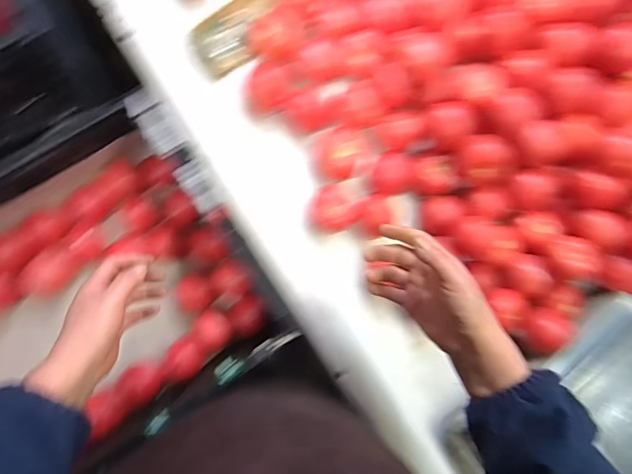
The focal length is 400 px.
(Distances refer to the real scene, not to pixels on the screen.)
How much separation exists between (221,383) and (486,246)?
1.337ft

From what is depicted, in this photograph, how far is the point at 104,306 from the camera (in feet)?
1.28

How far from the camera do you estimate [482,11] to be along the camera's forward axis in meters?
0.56

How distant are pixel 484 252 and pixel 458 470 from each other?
0.31m

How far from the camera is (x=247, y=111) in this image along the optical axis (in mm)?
580

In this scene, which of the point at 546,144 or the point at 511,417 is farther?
the point at 546,144

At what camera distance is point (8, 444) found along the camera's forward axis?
30.4cm

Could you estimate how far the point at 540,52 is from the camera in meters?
0.58

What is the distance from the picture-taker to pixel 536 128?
0.56m

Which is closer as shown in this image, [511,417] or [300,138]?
[511,417]

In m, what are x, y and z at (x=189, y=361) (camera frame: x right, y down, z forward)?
(-0.198, 0.195, 0.623)

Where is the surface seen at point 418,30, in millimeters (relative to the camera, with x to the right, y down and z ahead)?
(147, -297, 574)

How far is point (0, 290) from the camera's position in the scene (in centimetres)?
61.5

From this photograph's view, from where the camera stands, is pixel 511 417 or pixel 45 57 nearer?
pixel 511 417

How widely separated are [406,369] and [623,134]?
0.46m

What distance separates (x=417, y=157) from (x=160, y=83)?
1.259 ft

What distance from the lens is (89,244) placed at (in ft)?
2.03

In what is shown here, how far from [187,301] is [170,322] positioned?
6.1 cm

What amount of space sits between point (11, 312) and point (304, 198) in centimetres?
49.8

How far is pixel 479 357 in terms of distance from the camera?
1.246 ft

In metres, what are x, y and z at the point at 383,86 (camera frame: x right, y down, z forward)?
(0.098, -0.217, 0.576)
